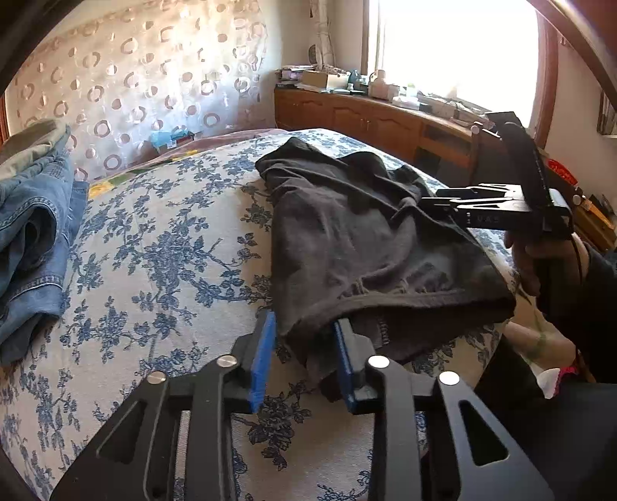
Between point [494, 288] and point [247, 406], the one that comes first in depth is point [247, 406].
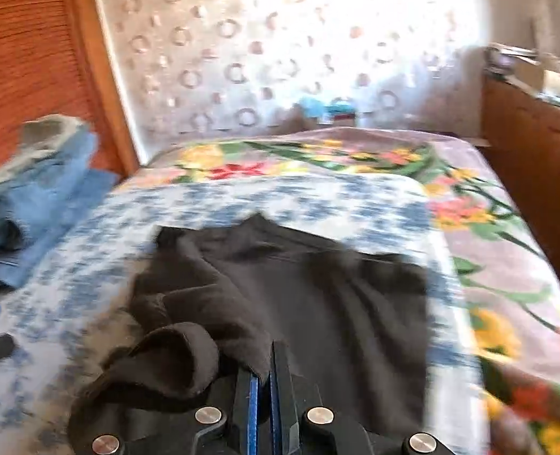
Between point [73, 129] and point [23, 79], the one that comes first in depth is point [73, 129].
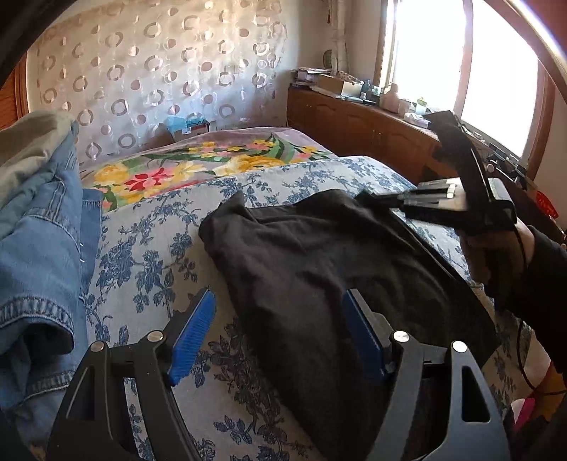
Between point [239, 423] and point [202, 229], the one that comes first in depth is point [239, 423].
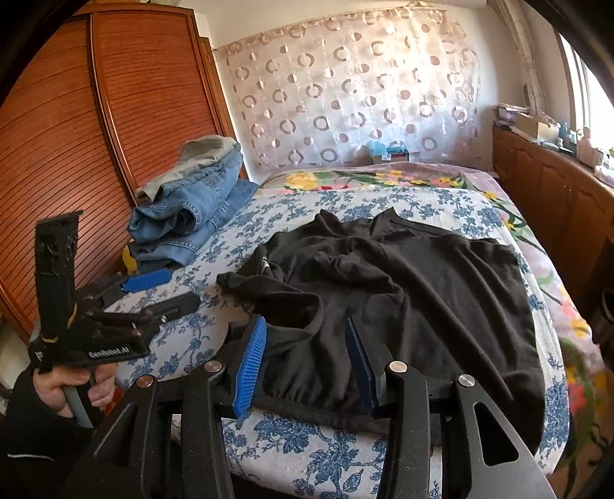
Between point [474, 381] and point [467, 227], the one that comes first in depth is point [474, 381].
